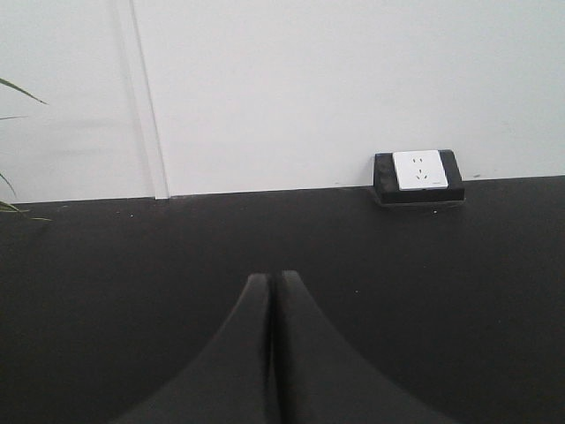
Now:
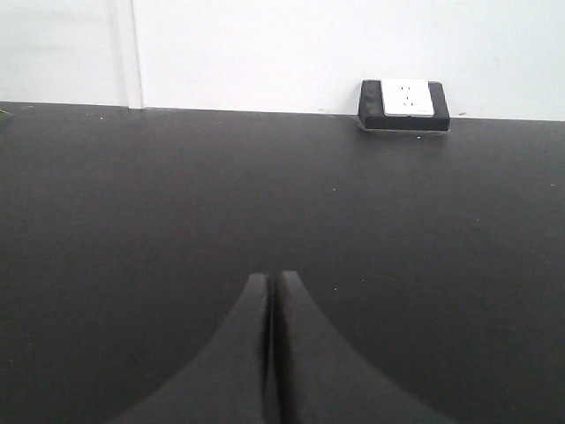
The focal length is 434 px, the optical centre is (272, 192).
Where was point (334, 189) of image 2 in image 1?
[356, 290]
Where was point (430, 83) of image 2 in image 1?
[441, 152]
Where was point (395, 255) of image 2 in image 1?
[420, 376]
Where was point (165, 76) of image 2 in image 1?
[187, 166]
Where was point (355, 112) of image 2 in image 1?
[370, 183]
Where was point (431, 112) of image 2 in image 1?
[445, 184]
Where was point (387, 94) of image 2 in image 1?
[400, 168]
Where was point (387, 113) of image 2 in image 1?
[401, 188]
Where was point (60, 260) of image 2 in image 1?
[109, 405]
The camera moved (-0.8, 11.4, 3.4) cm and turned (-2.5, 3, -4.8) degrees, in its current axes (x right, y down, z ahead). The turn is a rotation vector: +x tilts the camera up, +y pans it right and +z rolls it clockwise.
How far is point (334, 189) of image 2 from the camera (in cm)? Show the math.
In image 1: (356, 290)
Lens distortion: small
Without the rotation = (356, 290) rotated by (2.5, -3, 4.8) degrees = (324, 275)
Parallax in y = 275 − 189 = 86 px
Pixels from centre = 275 − 192 = 83 px
Depth = (focal length × move down − pixels from centre × move ahead) / parallax = (434 × 11.4 − 83 × 3.4) / 86 = (4947.6 − 282.2) / 86 = 4665.4 / 86 = 54.2 cm
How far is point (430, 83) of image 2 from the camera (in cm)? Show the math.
In image 1: (441, 152)
Lens distortion: small
Without the rotation = (441, 152) rotated by (2.5, -3, 4.8) degrees = (419, 147)
Parallax in y = 147 − 83 = 64 px
Pixels from centre = 147 − 192 = -45 px
Depth = (focal length × move down − pixels from centre × move ahead) / parallax = (434 × 11.4 − (-45) × 3.4) / 64 = (4947.6 − (-153)) / 64 = 5100.6 / 64 = 79.7 cm
